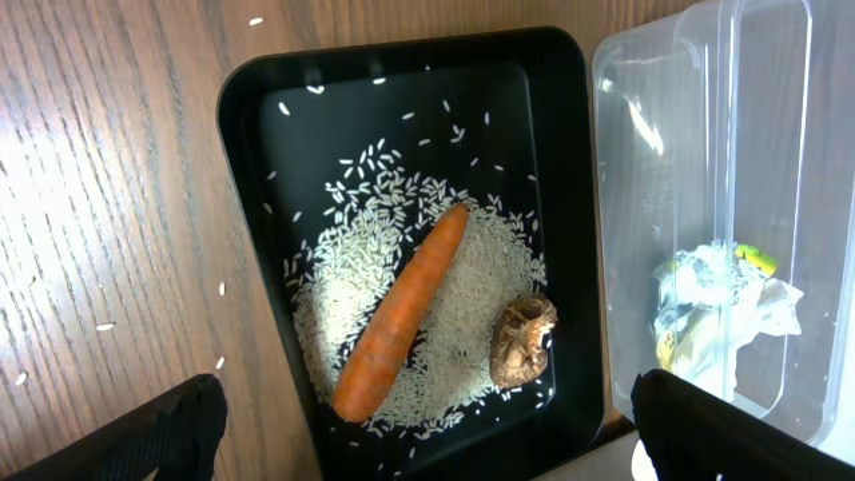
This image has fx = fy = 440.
The carrot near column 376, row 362 within 64 millimetres of the fingers' ends? (yes/no) Answer: No
The black tray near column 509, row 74 within 110 millimetres of the fingers' ends? (yes/no) Answer: No
